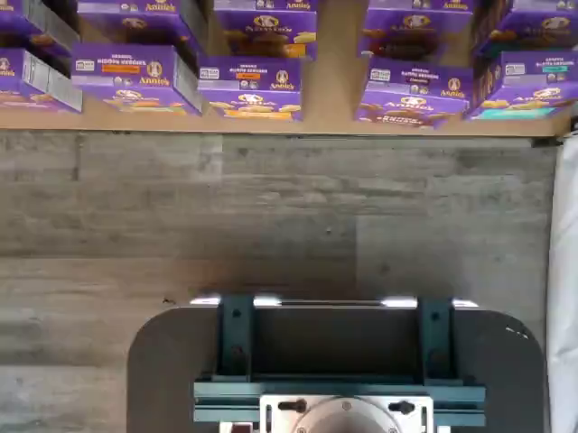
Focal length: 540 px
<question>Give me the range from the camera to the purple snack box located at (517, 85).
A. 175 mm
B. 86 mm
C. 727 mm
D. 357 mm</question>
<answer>C.</answer>
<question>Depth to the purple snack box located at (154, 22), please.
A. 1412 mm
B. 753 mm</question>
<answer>B.</answer>
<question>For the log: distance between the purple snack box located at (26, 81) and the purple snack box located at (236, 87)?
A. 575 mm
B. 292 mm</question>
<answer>B.</answer>
